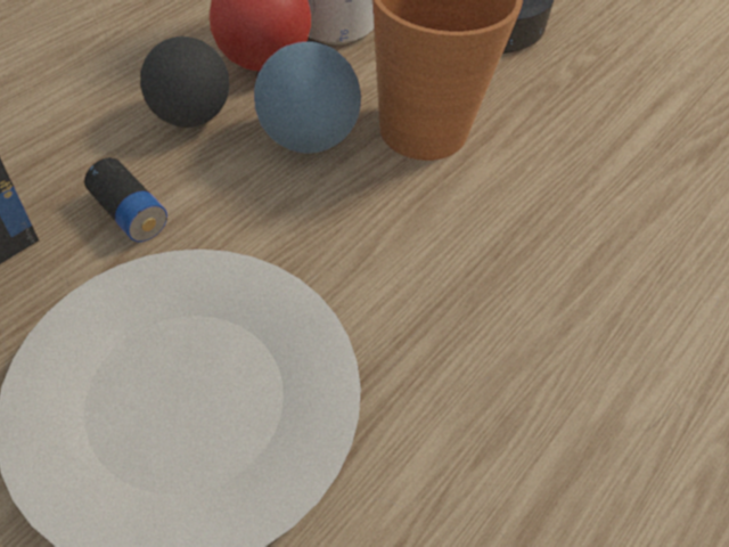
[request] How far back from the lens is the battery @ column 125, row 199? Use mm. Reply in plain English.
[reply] Seen from the camera, the battery @ column 125, row 199 lies at a depth of 385 millimeters.
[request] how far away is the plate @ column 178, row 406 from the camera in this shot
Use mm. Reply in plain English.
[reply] The plate @ column 178, row 406 sits 335 millimeters from the camera.
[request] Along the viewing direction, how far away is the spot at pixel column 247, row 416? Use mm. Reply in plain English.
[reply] The scene depth at the spot at pixel column 247, row 416 is 334 millimeters.
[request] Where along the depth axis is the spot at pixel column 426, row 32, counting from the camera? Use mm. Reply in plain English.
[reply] From the viewpoint of this photo, the spot at pixel column 426, row 32 is 369 millimeters away.
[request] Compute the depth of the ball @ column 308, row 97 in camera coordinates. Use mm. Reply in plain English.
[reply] The camera sees the ball @ column 308, row 97 at a depth of 403 millimeters.
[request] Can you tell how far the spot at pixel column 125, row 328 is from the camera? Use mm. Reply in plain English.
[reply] The camera sees the spot at pixel column 125, row 328 at a depth of 357 millimeters.
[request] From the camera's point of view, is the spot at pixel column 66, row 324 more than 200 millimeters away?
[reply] Yes
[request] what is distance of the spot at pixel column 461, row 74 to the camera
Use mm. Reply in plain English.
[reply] The spot at pixel column 461, row 74 appears at a camera distance of 394 millimeters.
